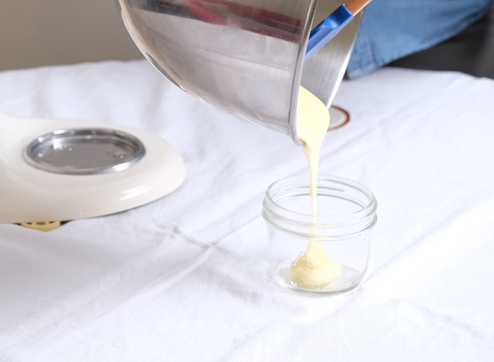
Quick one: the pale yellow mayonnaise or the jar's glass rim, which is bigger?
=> pale yellow mayonnaise
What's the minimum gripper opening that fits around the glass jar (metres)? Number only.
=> 0.093
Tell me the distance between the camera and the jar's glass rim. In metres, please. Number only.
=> 0.644
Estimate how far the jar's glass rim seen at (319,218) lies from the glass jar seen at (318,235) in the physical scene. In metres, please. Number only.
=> 0.017
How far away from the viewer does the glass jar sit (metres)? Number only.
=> 0.653
